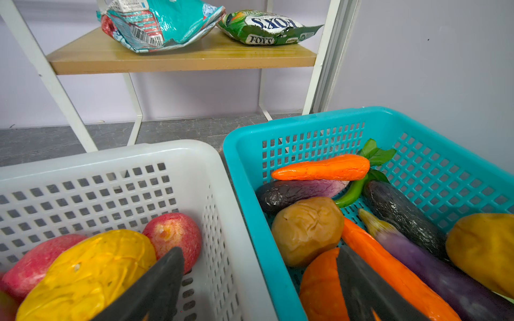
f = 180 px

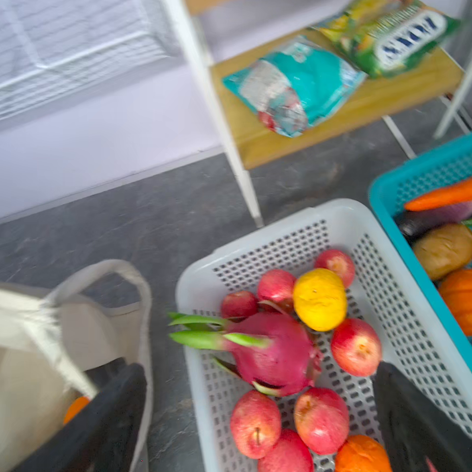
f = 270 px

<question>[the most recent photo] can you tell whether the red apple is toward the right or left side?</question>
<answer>right</answer>
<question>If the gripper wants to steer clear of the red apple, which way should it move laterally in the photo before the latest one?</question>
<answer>right</answer>
